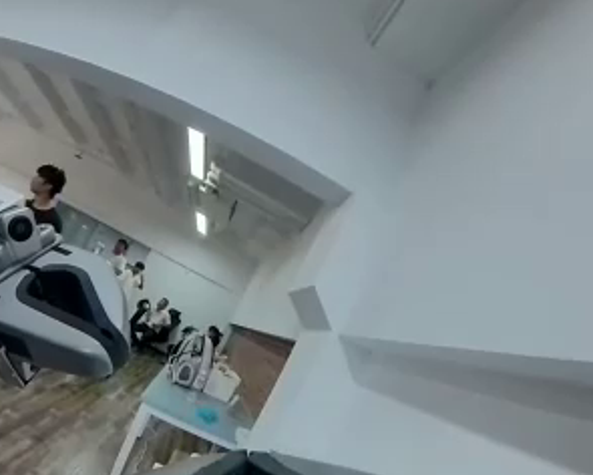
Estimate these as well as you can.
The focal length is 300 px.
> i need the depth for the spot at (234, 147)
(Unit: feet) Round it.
around 5 ft
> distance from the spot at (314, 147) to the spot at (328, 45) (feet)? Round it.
around 2 ft
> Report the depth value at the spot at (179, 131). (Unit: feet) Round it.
around 13 ft
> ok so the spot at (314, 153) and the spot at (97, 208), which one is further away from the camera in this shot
the spot at (97, 208)
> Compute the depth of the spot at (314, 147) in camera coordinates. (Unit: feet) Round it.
around 5 ft
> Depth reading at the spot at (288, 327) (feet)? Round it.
around 7 ft
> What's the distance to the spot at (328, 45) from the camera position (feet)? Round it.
around 6 ft
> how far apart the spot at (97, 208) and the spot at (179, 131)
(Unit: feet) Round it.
around 7 ft
